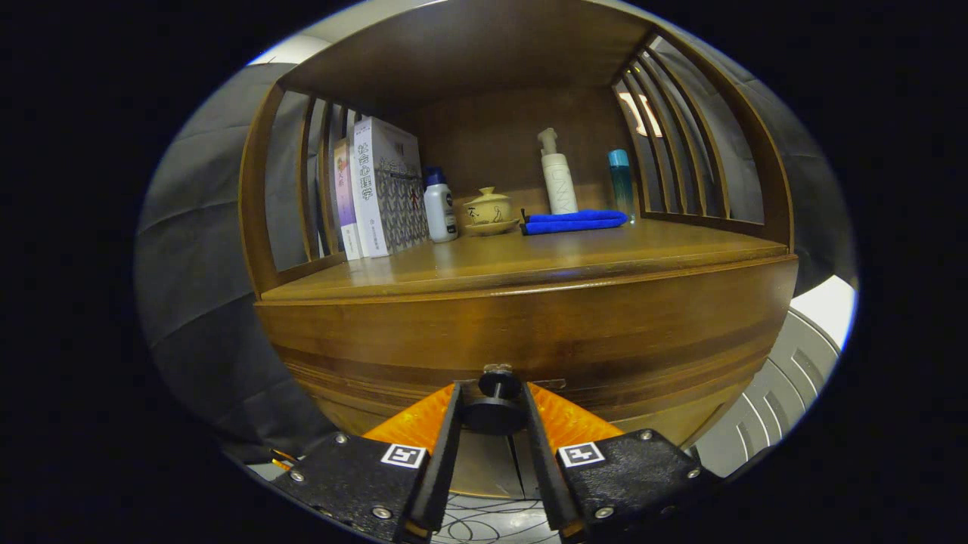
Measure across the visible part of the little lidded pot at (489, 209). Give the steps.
True size ≈ 7.4 cm
Opposite edges: (465, 214), (512, 208)
Size in pixels = sqrt((512 - 465)^2 + (214 - 208)^2) = 47 px
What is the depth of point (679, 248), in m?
0.143
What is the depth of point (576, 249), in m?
0.180
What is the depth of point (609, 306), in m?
0.131
